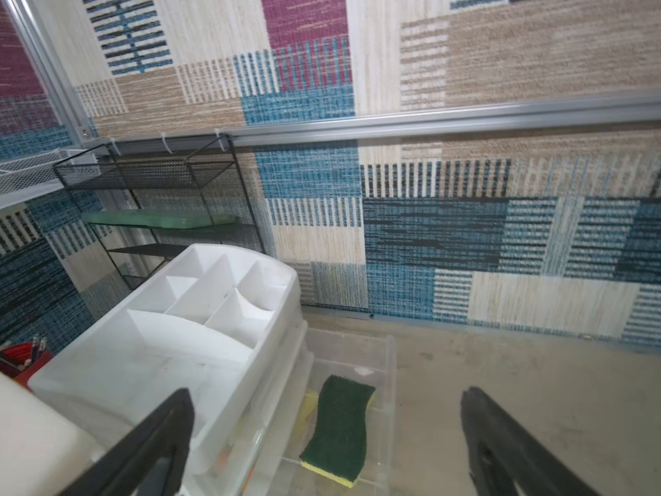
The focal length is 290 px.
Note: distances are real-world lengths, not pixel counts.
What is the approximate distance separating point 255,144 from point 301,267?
0.931 feet

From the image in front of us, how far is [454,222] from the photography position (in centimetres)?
54.6

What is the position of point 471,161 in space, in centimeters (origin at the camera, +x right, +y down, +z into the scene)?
(23.3, -13.4, 48.5)

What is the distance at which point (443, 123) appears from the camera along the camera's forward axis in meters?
0.439

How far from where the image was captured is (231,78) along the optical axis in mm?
522

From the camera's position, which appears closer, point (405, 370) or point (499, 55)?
point (499, 55)

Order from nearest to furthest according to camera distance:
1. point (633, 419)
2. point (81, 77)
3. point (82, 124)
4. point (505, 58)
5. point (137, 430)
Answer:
1. point (137, 430)
2. point (505, 58)
3. point (633, 419)
4. point (81, 77)
5. point (82, 124)

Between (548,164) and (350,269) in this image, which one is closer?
(548,164)

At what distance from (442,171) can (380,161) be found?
10.8 centimetres

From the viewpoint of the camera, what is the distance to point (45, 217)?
629mm

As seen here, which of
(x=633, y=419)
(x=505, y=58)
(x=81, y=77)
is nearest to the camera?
(x=505, y=58)

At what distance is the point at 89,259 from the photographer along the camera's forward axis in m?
0.719

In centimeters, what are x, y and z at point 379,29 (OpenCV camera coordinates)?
(7.2, -29.8, 42.5)

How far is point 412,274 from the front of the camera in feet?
2.041

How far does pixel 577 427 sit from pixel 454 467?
0.191m

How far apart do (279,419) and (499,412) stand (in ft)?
1.236

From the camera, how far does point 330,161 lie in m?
0.554

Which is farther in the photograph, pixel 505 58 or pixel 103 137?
pixel 103 137

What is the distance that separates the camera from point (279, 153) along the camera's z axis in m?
0.575

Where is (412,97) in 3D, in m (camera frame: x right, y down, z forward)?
(0.129, -0.221, 0.459)

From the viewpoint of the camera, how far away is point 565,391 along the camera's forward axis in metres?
0.472

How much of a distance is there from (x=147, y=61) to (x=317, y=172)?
1.239 ft

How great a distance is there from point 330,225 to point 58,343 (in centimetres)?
66.9
